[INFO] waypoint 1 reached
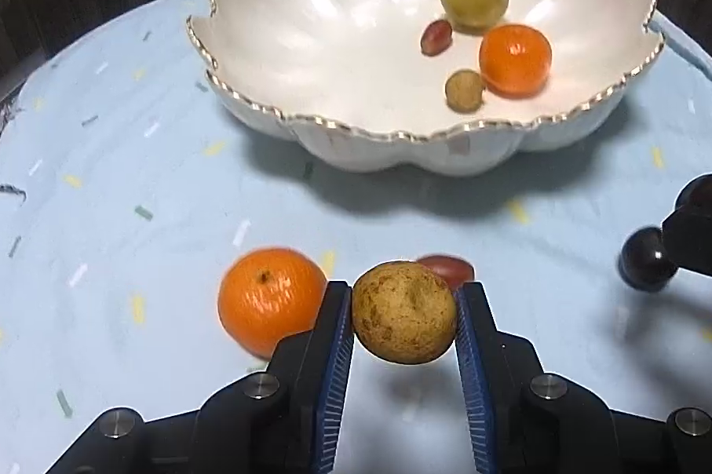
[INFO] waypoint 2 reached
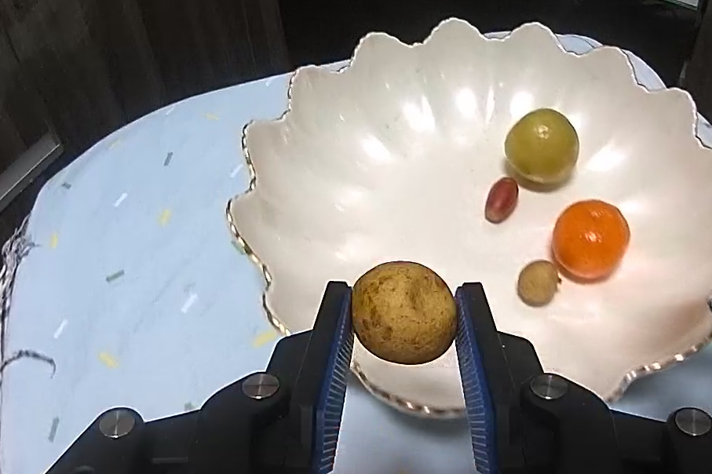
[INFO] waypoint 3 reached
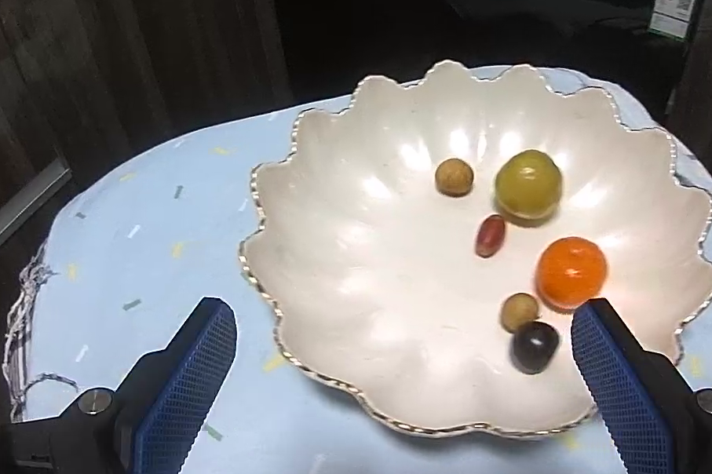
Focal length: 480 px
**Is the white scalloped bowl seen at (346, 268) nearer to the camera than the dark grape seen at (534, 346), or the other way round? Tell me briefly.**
The dark grape sits closer.

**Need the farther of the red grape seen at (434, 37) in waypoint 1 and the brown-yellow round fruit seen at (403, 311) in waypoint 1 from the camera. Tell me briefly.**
That's the red grape.

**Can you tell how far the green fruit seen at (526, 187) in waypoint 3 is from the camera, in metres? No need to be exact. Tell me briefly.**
Somewhere near 0.31 metres.

